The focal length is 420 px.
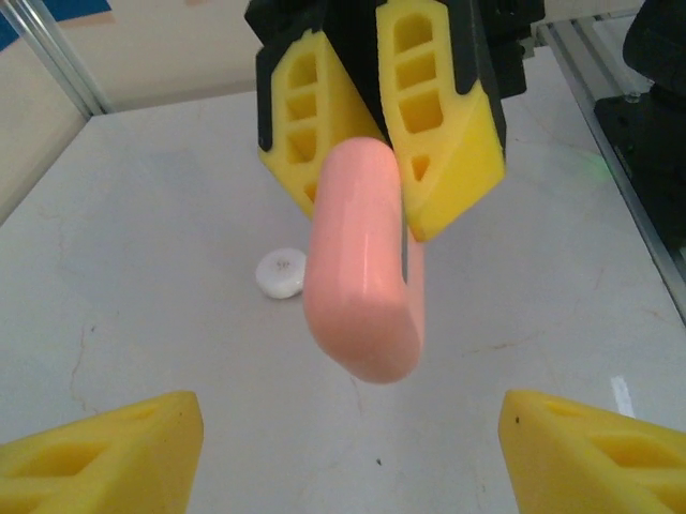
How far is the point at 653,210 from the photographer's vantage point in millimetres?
339

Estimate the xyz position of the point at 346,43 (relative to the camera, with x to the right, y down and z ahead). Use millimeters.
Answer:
(1, -71, 139)

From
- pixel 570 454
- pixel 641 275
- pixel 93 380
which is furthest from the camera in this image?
pixel 93 380

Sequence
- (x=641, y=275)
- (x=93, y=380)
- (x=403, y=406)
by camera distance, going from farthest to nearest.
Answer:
(x=93, y=380), (x=641, y=275), (x=403, y=406)

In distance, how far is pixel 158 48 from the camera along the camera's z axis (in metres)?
0.653

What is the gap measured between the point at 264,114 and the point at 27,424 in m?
0.359

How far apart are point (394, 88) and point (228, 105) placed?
0.569 metres

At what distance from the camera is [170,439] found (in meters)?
0.078

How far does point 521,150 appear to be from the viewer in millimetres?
424

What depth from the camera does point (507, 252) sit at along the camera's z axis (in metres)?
0.350

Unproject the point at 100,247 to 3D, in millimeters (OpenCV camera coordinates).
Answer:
(-271, -9, 465)

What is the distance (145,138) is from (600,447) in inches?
26.06

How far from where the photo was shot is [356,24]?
140 mm

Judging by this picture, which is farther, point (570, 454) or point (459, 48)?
point (459, 48)

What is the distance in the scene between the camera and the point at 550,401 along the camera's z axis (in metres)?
0.083

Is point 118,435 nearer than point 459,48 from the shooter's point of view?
Yes

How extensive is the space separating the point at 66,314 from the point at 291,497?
295mm

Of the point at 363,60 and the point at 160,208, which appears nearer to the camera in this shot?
the point at 363,60

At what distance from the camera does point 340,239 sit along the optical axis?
86mm

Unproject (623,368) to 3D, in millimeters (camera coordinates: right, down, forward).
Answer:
(182, 73, 272)

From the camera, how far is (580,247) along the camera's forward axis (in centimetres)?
33.7

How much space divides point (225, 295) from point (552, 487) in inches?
13.51

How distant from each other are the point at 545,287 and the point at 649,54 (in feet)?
0.598
